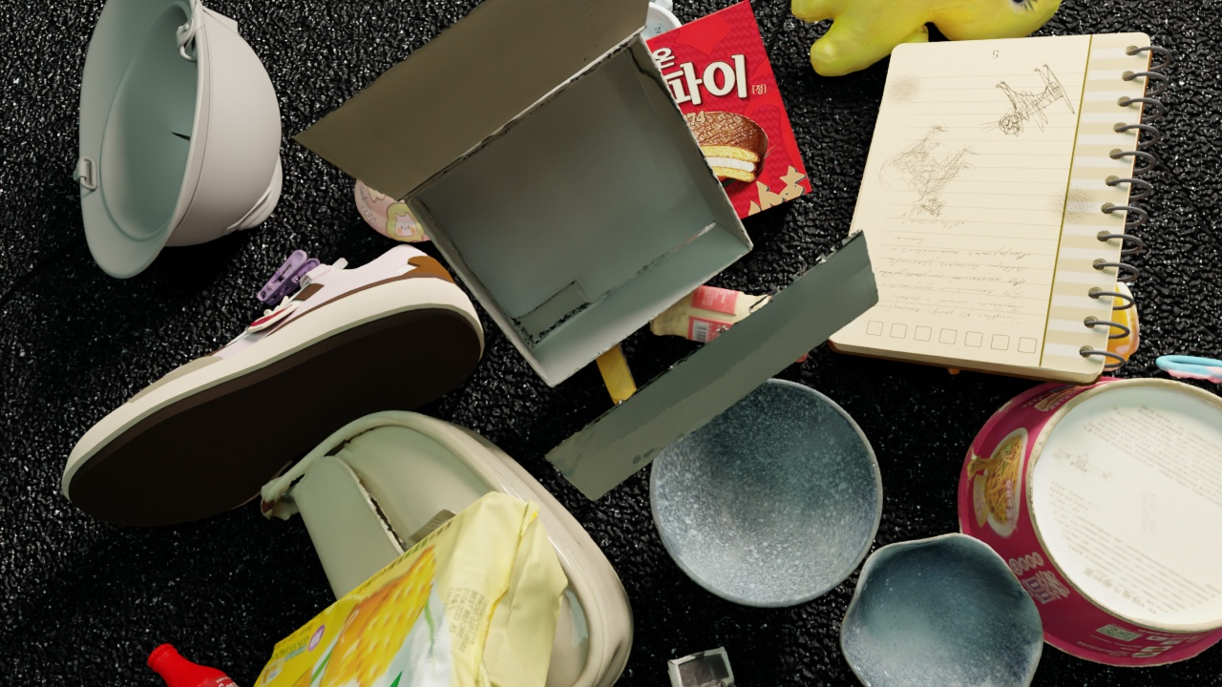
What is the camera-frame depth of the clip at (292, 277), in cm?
65.8
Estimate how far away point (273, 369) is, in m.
0.55
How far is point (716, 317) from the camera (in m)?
0.57
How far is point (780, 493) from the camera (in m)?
0.52
